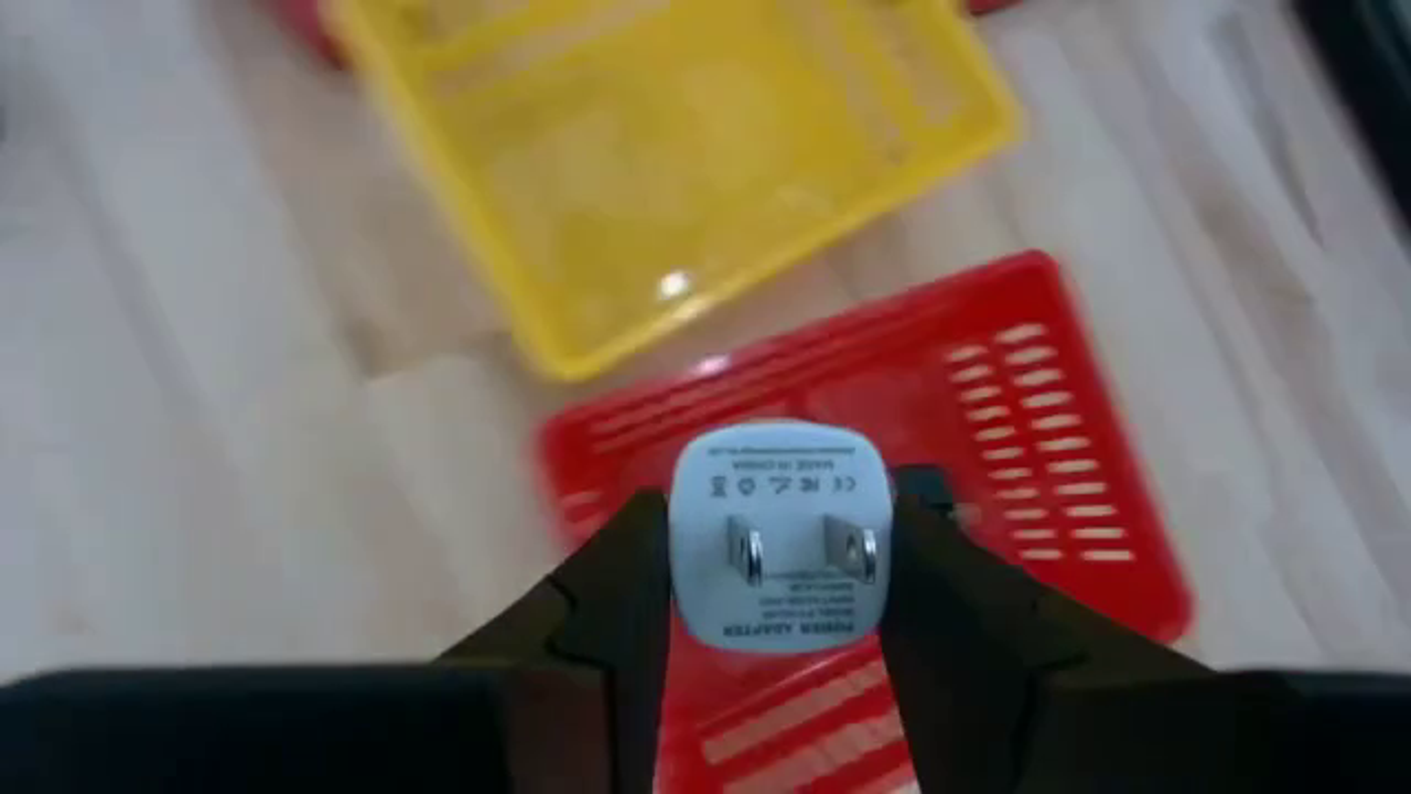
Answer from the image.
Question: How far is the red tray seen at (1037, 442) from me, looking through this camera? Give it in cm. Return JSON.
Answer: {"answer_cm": 21.9}

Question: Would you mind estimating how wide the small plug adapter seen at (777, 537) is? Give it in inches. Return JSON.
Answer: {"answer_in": 1.1}

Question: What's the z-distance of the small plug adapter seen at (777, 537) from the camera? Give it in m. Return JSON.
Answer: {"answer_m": 0.091}

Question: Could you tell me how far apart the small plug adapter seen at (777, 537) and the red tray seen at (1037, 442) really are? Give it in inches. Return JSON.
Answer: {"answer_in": 6.2}

